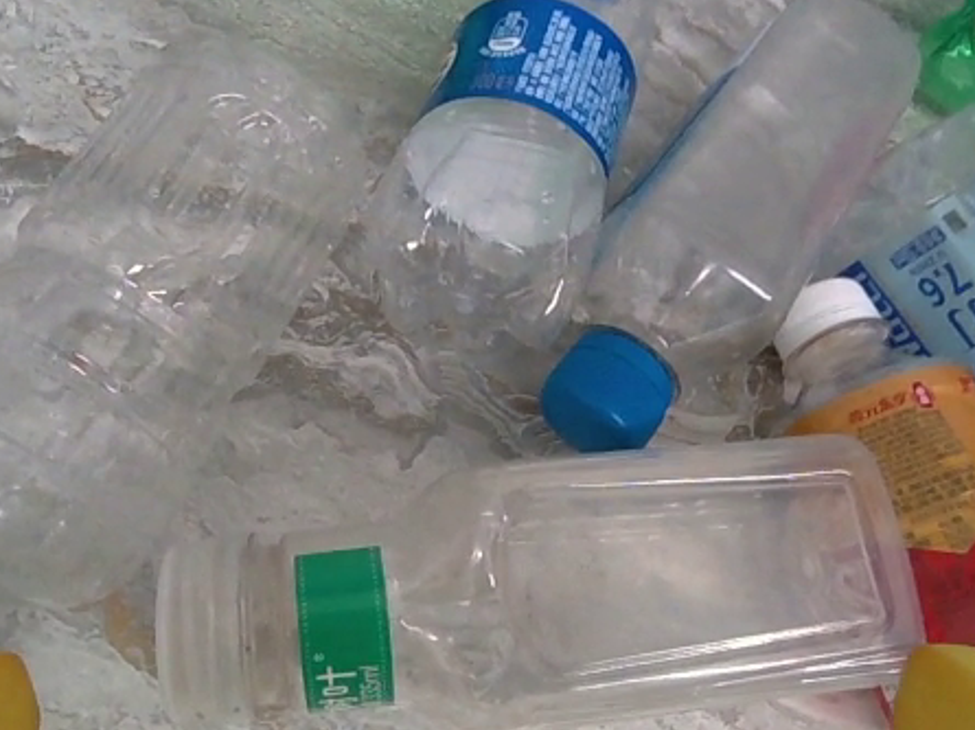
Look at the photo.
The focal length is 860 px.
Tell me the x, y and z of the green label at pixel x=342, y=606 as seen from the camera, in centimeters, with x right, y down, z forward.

(-2.2, 4.8, 17.9)

